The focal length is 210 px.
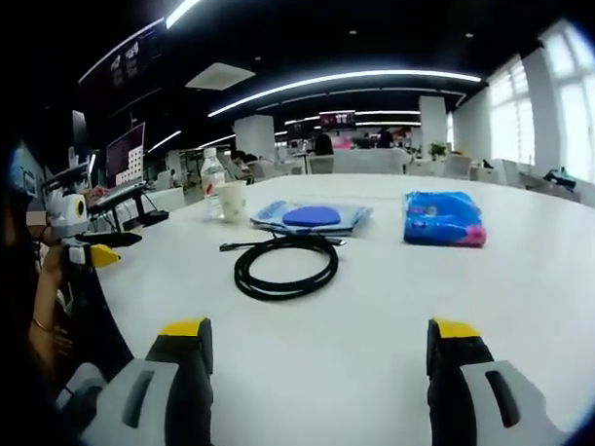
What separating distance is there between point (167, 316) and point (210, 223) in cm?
32.5

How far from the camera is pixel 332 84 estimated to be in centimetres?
430.9

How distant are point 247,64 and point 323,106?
2801mm

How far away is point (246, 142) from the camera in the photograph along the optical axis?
553.5cm

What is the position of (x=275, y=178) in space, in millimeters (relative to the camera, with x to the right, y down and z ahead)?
(-137, -268, 1229)

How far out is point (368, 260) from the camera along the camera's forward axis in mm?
237

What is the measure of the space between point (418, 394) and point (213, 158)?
22.03 inches

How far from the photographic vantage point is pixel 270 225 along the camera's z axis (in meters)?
0.371

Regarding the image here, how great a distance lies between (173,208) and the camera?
1.965 meters

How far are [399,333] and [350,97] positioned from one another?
6.105 m

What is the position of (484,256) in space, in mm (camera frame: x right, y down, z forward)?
(249, 43, 190)

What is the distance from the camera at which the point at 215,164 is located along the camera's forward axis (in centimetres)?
47.6

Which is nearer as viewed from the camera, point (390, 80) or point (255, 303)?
point (255, 303)

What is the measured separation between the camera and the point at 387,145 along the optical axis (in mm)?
2591

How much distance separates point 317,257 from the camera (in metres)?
0.260

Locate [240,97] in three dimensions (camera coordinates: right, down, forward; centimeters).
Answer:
(-149.8, -312.8, 435.8)

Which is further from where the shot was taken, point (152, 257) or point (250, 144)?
point (250, 144)

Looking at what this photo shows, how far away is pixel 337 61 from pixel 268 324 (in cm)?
441.0

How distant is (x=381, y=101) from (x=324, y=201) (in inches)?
228.43

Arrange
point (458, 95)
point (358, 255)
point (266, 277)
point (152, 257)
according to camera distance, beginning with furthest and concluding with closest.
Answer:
point (458, 95)
point (152, 257)
point (358, 255)
point (266, 277)

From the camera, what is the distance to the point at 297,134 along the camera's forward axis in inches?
154.06

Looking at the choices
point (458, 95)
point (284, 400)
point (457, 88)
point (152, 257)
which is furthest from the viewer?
point (458, 95)

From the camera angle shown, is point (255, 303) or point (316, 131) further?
point (316, 131)
